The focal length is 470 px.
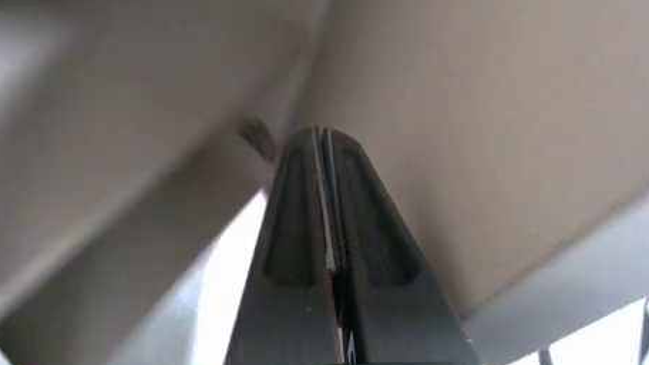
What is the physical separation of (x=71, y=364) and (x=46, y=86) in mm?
310

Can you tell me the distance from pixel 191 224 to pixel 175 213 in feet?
0.087

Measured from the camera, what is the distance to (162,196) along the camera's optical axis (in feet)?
2.060

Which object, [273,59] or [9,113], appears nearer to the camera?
[9,113]

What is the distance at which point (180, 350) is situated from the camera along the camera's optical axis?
25.88 inches

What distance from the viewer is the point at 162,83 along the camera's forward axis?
15.30 inches

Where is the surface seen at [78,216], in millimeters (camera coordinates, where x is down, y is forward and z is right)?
(23, 300, -165)

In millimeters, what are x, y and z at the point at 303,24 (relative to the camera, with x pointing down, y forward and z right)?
(-157, 459, -21)

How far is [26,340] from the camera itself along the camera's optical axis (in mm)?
473

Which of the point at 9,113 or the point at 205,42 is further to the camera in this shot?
the point at 205,42

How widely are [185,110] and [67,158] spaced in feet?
0.337

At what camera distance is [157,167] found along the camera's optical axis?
0.345 m

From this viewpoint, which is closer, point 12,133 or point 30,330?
point 12,133

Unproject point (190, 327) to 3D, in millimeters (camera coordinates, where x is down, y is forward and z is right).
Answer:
(214, 680, -200)

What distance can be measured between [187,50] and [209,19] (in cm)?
5.4

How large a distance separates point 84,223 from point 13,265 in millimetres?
49

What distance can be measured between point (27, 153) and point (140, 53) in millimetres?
137

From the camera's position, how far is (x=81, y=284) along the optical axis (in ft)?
1.732

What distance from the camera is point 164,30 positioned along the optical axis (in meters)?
0.423

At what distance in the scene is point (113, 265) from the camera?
0.555m

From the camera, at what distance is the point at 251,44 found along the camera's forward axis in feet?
1.493
